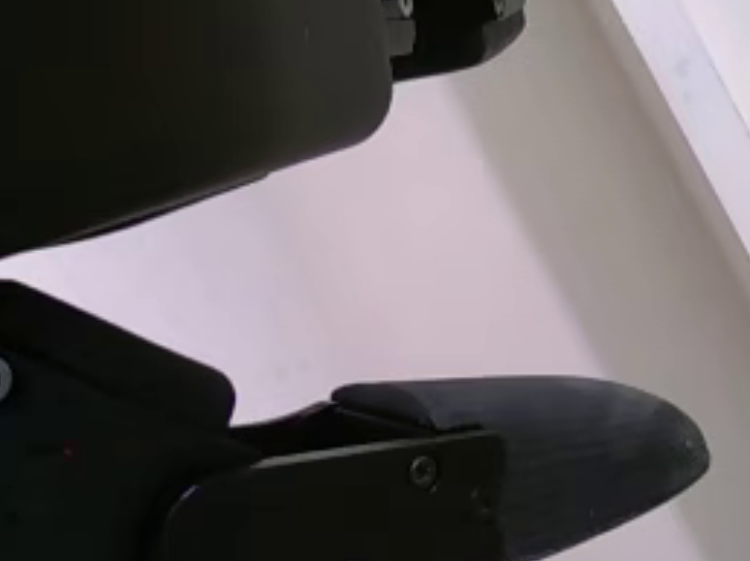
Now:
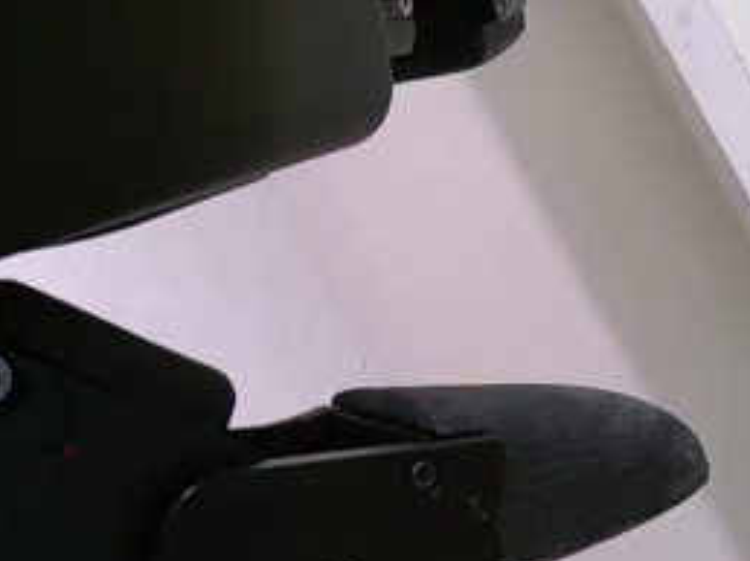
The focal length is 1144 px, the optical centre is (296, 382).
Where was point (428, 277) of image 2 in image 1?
[424, 312]
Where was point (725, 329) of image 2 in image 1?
[718, 374]
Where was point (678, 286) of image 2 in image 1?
[673, 329]
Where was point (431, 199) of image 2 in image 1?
[430, 234]
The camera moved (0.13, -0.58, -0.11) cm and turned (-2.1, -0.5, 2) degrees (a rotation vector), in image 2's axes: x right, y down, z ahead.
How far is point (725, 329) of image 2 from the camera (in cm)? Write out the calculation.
Match in image 1: (718, 374)
Lens distortion: small
Corrected for the turn = (718, 374) rotated by (2.1, 0.5, -2) degrees = (729, 317)
Parallax in y = 317 - 329 = -12 px
Pixels from centre = 317 - 382 = -65 px
Depth = (focal length * move down - pixels from centre * move ahead) / parallax = (1144 * (-0.58) - (-65) * (-0.11)) / (-12) = (-663.52 - 7.15) / (-12) = -670.67 / (-12) = 55.9 cm
